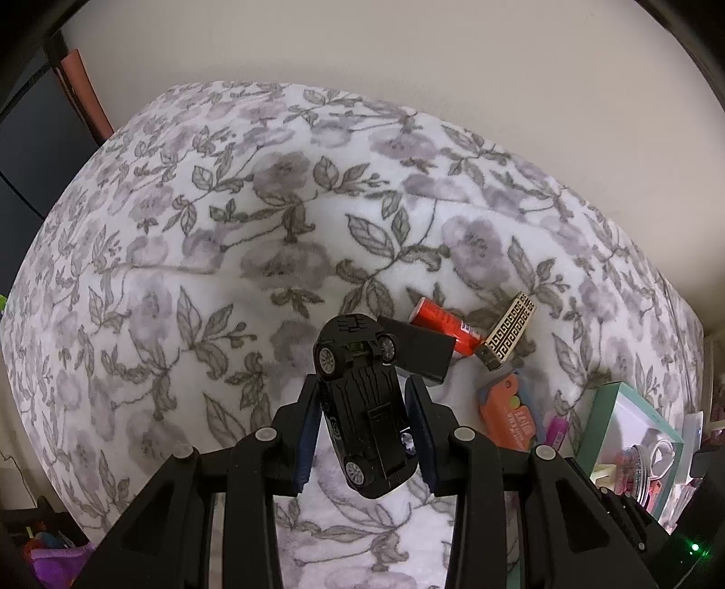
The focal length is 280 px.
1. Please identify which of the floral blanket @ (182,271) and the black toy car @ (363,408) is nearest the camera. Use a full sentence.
For the floral blanket @ (182,271) versus the black toy car @ (363,408), closer to the camera is the black toy car.
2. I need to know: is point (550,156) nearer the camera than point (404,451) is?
No
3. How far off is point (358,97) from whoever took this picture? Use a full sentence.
The z-distance from the camera to point (358,97) is 31.1 centimeters.
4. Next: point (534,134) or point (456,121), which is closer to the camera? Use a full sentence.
Between point (534,134) and point (456,121), the one that comes first in depth is point (534,134).
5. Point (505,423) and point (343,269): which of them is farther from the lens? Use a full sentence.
Comparing point (505,423) with point (343,269), the object at greater depth is point (343,269).
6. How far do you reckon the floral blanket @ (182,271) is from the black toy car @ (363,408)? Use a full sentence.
The distance of the floral blanket @ (182,271) from the black toy car @ (363,408) is about 21.5 centimeters.
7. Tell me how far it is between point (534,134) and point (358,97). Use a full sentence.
As the crow flies, point (534,134) to point (358,97) is 24.7 centimeters.
